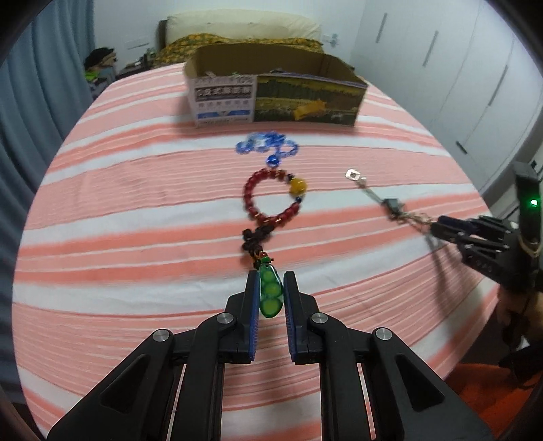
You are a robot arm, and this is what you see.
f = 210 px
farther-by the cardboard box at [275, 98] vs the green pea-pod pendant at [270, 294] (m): 0.146
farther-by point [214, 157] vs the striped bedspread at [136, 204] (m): 0.048
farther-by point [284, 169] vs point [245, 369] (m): 0.114
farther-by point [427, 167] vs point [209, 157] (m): 0.067
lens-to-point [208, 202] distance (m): 0.201
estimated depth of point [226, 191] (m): 0.212
